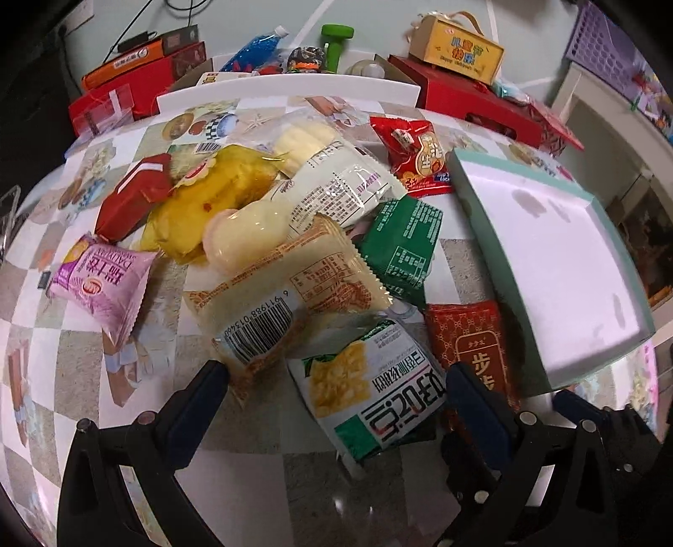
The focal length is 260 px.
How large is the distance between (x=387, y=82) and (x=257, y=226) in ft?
1.08

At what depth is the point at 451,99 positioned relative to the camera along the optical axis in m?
0.34

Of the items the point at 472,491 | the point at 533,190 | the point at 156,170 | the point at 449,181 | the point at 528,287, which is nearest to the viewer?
the point at 472,491

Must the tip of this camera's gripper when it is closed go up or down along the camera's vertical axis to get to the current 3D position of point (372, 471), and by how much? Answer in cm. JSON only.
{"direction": "down", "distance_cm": 5.9}

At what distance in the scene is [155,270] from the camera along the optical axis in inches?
5.84

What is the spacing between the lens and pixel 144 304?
0.447ft

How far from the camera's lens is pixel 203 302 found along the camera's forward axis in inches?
4.20

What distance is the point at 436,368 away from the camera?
11.3 centimetres

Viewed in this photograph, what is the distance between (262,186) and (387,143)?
116mm

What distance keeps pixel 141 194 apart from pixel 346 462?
0.679 ft

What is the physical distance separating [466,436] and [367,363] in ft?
0.22

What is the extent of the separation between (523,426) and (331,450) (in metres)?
0.09

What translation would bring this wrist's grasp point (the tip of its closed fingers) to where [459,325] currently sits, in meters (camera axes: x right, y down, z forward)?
(0.075, -0.013, 0.011)

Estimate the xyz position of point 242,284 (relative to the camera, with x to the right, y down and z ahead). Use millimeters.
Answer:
(-42, -2, 111)

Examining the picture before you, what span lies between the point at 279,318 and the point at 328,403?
0.04 metres

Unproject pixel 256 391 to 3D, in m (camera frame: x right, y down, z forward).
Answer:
(-0.041, 0.053, 0.123)

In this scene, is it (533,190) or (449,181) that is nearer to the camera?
(449,181)

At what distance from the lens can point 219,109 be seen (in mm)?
236

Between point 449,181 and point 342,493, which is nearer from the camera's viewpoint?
point 342,493

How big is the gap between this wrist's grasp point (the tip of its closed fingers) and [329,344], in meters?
0.01

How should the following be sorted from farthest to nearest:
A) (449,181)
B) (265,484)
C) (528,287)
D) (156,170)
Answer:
1. (449,181)
2. (528,287)
3. (156,170)
4. (265,484)

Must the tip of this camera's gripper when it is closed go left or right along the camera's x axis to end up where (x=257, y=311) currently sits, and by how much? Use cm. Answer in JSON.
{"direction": "left", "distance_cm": 3.4}

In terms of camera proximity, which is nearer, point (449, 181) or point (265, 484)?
point (265, 484)

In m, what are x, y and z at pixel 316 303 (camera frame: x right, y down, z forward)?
(-0.009, 0.006, 0.117)

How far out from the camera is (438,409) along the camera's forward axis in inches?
4.07

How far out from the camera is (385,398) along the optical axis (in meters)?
0.10

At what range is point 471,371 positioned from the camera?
9.0 centimetres
